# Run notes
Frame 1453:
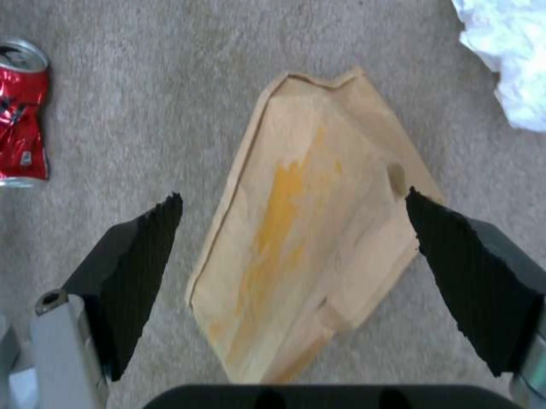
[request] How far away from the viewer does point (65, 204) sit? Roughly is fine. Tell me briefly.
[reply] The camera is 34 centimetres from point (65, 204).
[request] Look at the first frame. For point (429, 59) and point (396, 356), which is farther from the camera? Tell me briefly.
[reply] Point (396, 356) sits farther back.
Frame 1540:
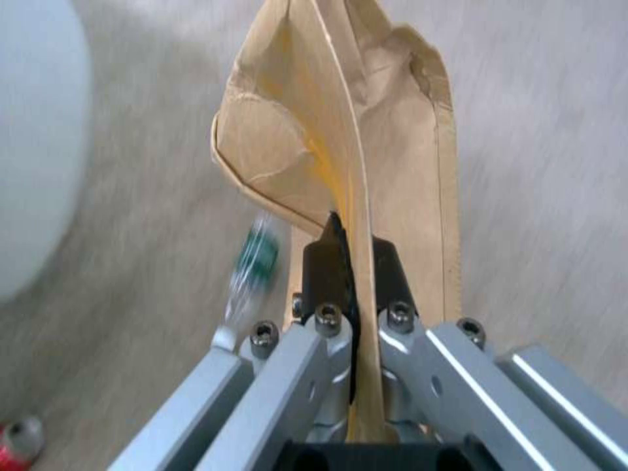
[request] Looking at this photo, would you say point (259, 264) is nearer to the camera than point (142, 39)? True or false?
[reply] true
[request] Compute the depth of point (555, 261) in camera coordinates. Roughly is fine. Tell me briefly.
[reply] Depth: 52 centimetres.
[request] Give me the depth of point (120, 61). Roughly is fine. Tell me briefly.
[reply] Somewhere near 95 centimetres.
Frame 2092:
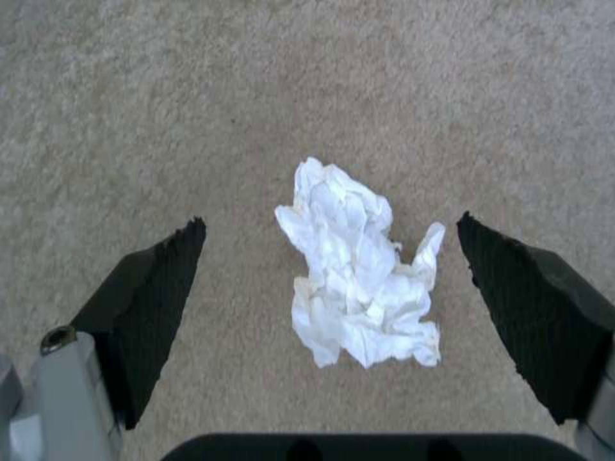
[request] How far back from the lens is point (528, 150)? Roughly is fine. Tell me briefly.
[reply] Its depth is about 20 centimetres.
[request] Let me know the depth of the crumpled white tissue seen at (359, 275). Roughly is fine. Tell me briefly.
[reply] It's about 16 centimetres away.
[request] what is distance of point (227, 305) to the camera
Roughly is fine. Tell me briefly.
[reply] Estimated at 20 centimetres.
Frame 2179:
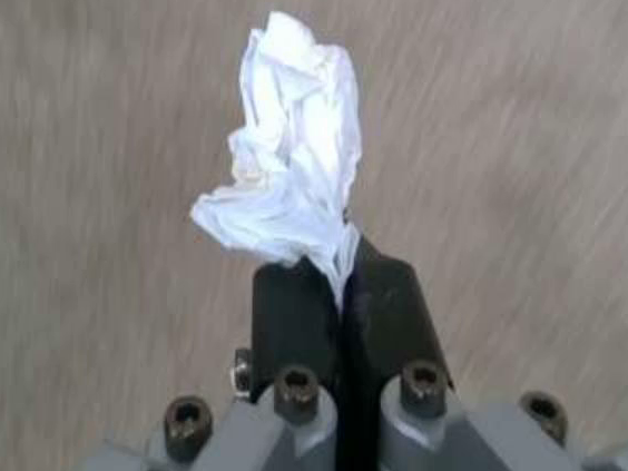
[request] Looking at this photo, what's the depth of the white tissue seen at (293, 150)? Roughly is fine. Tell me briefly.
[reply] Looks like 12 centimetres.
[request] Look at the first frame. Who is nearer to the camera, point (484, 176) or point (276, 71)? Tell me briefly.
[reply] I'd say point (484, 176).
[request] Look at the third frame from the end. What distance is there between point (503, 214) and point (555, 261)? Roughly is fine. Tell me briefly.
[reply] I get 10 centimetres.
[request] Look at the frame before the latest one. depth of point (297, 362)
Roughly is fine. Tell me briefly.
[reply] Roughly 19 centimetres.
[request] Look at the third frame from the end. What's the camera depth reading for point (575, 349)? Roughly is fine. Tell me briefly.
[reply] Roughly 46 centimetres from the viewpoint.
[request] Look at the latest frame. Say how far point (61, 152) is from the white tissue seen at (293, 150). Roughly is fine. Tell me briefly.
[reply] I'd say 12 centimetres.
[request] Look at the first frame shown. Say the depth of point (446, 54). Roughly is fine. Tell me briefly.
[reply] The depth is 18 centimetres.
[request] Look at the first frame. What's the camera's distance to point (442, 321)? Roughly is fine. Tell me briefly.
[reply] I'd say 20 centimetres.
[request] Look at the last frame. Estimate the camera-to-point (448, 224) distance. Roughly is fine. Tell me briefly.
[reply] Close to 21 centimetres.
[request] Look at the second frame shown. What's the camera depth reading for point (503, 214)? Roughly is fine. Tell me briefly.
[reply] Around 58 centimetres.
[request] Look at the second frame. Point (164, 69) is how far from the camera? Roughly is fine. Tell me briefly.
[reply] Around 90 centimetres.
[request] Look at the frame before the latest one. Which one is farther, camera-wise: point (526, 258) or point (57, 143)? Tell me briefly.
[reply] Point (57, 143) is further.
